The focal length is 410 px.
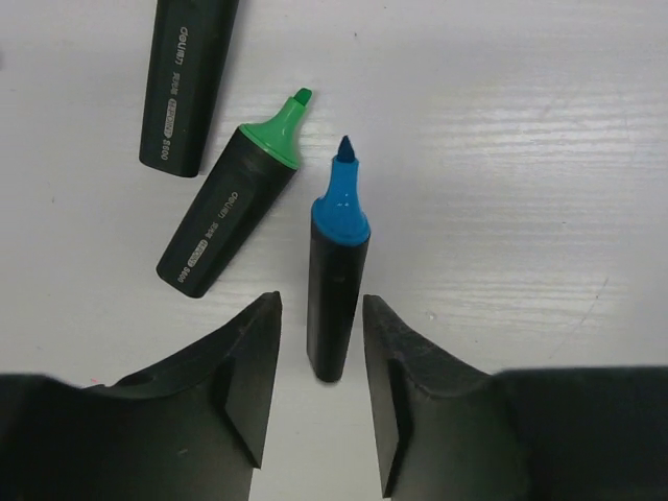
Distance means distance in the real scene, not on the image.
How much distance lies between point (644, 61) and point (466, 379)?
0.498 ft

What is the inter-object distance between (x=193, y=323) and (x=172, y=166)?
7.4 centimetres

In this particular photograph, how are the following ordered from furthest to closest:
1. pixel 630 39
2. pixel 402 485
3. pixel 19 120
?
pixel 19 120
pixel 630 39
pixel 402 485

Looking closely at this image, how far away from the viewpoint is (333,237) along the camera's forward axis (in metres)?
0.127

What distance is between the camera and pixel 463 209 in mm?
169

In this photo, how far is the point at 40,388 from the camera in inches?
1.39

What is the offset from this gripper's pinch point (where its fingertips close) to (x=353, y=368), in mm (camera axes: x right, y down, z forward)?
(14, 38, 46)

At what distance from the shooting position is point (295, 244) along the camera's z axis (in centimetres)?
17.8

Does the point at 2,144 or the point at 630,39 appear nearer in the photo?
the point at 630,39

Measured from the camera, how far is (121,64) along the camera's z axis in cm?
15.9

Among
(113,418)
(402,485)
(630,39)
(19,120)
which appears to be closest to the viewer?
(113,418)

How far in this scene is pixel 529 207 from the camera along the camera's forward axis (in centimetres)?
16.8

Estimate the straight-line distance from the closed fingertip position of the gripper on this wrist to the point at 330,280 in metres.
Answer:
0.017

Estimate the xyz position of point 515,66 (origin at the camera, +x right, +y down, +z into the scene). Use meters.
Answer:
(0.067, -0.071, 0.152)

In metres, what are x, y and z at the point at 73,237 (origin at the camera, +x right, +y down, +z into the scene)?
(-0.119, -0.009, 0.182)

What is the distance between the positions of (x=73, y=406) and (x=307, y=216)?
139 mm

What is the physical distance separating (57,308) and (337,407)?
0.471 feet

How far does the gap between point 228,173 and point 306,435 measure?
0.137 meters

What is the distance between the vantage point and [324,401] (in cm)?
20.2

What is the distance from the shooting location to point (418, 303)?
183mm

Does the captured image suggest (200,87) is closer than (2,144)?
Yes

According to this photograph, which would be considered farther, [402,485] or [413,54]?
[413,54]

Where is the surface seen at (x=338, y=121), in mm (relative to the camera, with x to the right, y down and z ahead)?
(1, -53, 161)

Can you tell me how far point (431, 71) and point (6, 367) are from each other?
24.6 cm

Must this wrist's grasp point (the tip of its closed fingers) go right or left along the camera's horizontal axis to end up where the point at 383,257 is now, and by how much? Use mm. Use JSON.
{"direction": "right", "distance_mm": 26}

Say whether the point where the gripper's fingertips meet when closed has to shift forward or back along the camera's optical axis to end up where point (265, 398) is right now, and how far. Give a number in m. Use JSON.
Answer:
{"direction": "back", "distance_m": 0.029}

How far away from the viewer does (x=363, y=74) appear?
0.511 feet
